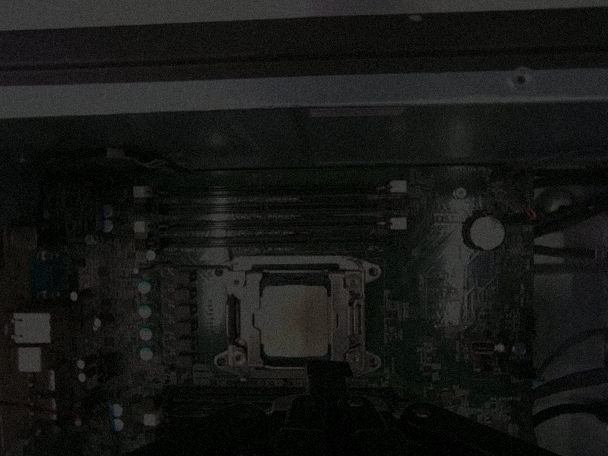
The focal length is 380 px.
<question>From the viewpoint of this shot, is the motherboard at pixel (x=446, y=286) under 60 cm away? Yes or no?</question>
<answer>yes</answer>
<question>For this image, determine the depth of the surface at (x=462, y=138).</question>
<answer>16.3 cm</answer>
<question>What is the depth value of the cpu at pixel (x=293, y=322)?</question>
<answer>22.7 cm</answer>
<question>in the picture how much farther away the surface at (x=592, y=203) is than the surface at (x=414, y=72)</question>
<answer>15.2 cm</answer>
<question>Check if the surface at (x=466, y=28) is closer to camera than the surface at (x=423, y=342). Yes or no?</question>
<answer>yes</answer>
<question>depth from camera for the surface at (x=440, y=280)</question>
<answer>23.0 cm</answer>
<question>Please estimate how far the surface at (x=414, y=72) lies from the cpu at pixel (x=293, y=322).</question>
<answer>17.4 cm</answer>
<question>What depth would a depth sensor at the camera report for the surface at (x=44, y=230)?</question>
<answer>22.2 cm</answer>
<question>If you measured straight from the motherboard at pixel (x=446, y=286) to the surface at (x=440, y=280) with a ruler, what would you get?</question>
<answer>0.5 cm</answer>
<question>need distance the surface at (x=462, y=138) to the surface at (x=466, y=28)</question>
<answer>9.3 cm</answer>
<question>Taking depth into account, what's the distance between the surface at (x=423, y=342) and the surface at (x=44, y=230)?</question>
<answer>23.9 cm</answer>
